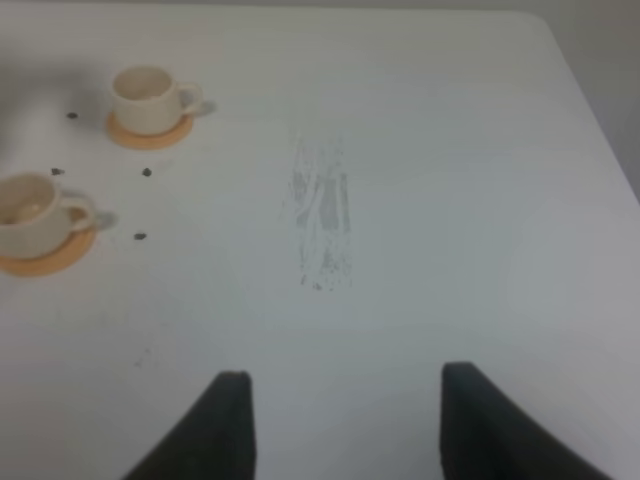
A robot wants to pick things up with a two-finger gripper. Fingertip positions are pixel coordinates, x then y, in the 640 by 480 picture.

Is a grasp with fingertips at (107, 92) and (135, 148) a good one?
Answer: Yes

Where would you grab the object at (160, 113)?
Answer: [[108, 121], [206, 96]]

